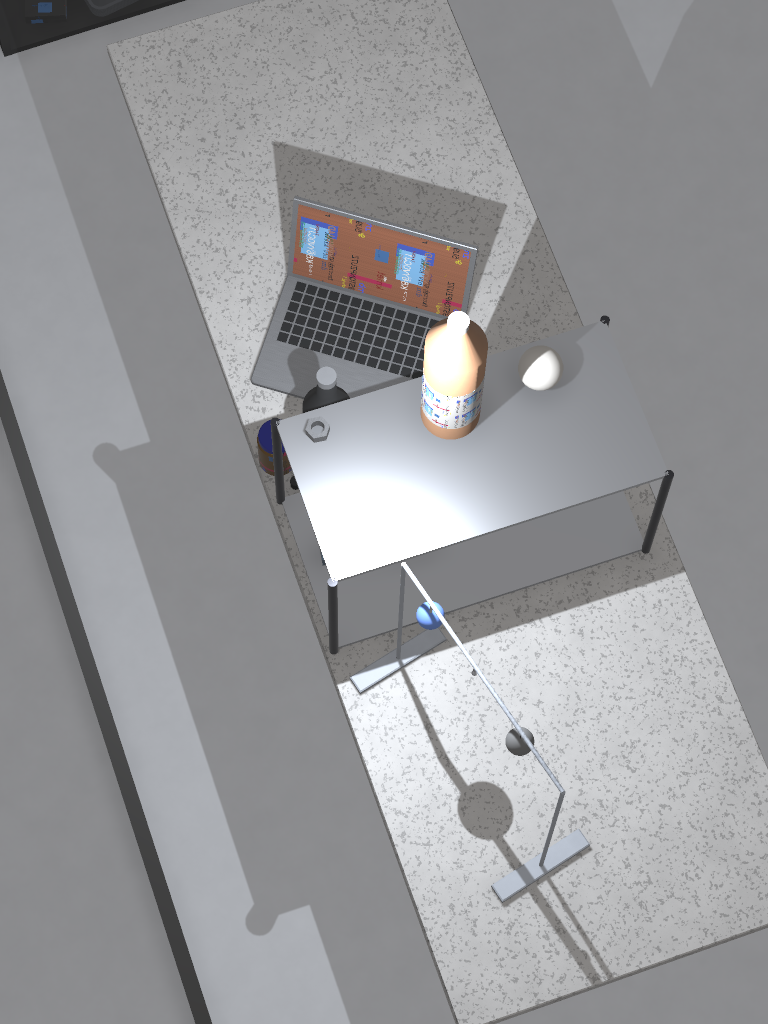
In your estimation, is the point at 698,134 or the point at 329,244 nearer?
the point at 329,244

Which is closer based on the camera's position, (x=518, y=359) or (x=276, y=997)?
(x=518, y=359)

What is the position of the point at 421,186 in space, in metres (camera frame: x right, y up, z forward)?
(0.063, 0.543, 4.215)

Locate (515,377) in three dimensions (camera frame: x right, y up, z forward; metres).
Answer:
(0.195, 0.199, 3.746)

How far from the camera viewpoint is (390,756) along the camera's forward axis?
3.859 m

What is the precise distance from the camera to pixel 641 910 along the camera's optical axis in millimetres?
3777

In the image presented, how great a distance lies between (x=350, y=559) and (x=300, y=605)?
1166 mm

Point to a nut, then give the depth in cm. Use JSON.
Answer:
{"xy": [317, 422], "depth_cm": 370.3}

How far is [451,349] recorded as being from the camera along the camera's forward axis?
3.465 m

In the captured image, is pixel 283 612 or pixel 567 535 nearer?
pixel 567 535

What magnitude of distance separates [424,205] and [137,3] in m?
1.316

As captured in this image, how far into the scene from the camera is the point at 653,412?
4948 millimetres

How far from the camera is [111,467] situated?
4891mm

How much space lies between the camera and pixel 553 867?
3788 millimetres

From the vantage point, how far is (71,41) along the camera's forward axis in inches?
206.10

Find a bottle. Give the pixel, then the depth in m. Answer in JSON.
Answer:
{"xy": [453, 376], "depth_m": 3.499}

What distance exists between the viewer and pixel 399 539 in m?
3.650

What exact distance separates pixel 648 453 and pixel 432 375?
37.9cm

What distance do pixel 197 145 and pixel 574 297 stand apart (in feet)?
3.520
